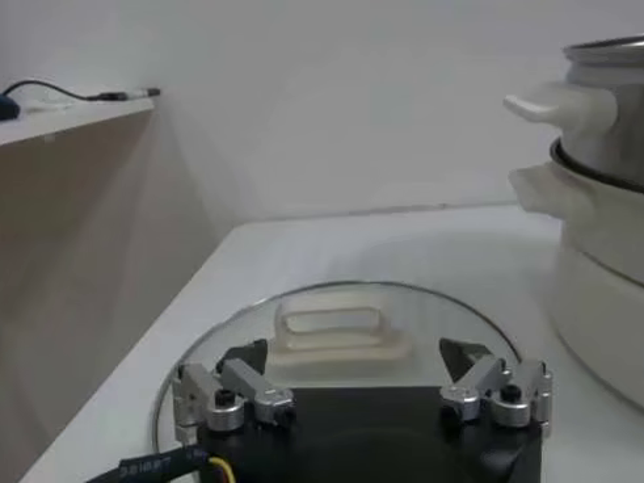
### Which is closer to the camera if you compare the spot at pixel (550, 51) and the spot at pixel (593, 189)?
spot at pixel (593, 189)

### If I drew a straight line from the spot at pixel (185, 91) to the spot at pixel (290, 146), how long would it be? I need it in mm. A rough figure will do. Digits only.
174

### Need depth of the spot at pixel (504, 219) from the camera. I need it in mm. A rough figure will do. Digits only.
580

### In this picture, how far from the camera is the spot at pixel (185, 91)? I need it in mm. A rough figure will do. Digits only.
641

